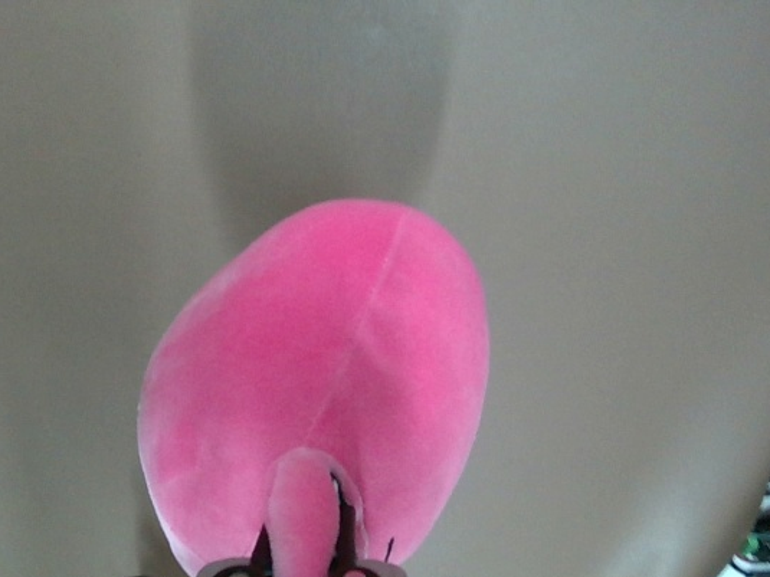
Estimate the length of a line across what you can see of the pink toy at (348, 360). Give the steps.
Physical size ≈ 15.6 cm
Opposite edges: (193, 575), (444, 229)
Apparent size = √((444 - 193)² + (575 - 229)²) = 427 px
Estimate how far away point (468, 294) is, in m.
0.213
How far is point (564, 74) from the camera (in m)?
0.330
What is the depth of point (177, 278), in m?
0.399
